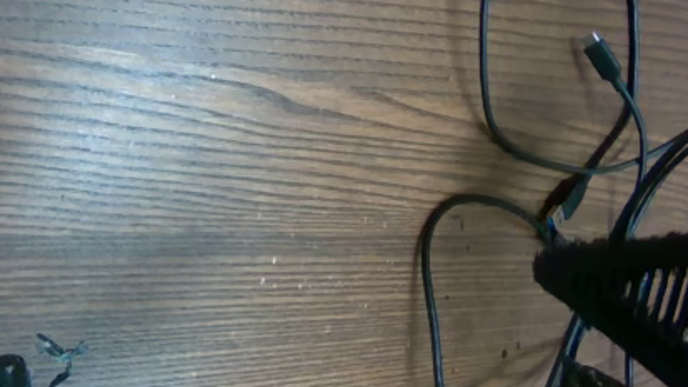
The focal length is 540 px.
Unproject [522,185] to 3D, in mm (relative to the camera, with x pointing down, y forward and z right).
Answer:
(-5, 339, 108)

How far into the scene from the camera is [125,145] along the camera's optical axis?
213 millimetres

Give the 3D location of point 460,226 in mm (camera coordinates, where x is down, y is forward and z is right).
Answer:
(18, 314, 66)

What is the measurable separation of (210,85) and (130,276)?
0.087 m

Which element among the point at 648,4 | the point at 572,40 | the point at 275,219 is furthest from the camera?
the point at 648,4

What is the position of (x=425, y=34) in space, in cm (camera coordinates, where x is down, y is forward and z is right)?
(-8.4, 28.9, 4.2)

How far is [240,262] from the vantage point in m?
0.244

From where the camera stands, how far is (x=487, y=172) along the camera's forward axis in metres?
0.322

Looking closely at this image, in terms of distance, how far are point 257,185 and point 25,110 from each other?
9.9 cm

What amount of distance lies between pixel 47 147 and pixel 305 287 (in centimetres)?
13.1

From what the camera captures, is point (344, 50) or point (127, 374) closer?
point (127, 374)

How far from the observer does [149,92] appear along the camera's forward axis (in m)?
0.216

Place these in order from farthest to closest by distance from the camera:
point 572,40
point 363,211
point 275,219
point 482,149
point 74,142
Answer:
point 572,40
point 482,149
point 363,211
point 275,219
point 74,142

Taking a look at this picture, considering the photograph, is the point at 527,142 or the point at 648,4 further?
the point at 648,4

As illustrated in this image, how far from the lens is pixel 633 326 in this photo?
218 millimetres

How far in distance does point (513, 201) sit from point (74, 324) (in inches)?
9.88

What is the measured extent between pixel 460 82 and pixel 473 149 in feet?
0.126

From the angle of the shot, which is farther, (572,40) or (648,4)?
(648,4)

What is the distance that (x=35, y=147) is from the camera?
195 millimetres

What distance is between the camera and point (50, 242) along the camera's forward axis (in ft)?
0.658

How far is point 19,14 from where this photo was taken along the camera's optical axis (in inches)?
7.42

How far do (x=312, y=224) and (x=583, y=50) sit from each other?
0.707 ft

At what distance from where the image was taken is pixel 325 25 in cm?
25.7
